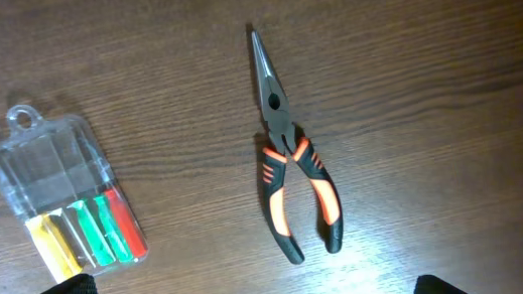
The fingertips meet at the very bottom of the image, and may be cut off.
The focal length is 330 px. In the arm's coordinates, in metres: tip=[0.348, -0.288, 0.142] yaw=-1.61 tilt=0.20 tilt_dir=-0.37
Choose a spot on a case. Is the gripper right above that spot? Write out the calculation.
Case: pixel (51, 174)
Spot straight below the gripper: (241, 171)
Offset right in the image: about -0.134 m
Offset up in the image: about 0.000 m
Image right, in the arm's axes = (cos(yaw), sin(yaw)) = (cos(-1.61), sin(-1.61)) = (-0.039, -0.999)
Image up, in the arm's axes = (-sin(yaw), cos(yaw)) = (0.999, -0.039)
Move = offset right * image right + offset up * image up = -0.134 * (-0.039, -0.999) + 0.000 * (0.999, -0.039) = (0.005, 0.134) m
New position = tip + move = (0.348, -0.288) + (0.005, 0.134) = (0.353, -0.154) m
Distance to move = sqrt(0.005^2 + 0.134^2) = 0.134 m
Lined up (within 0.02 m)? 0.134 >= 0.02, so no
